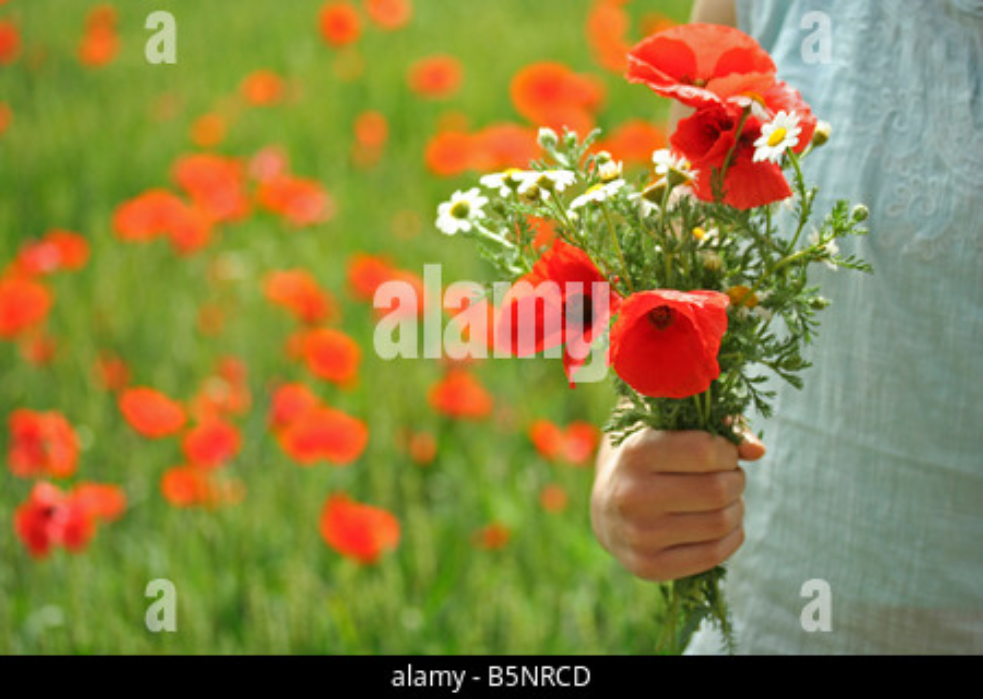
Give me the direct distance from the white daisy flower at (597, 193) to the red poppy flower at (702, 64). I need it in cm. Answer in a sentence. I'd say 9.5 centimetres.
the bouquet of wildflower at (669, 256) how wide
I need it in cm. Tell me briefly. Approximately 23.1 centimetres.
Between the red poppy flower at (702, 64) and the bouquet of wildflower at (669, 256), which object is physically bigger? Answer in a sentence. bigger is the bouquet of wildflower
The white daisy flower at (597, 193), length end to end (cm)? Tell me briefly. 3.0 centimetres end to end.
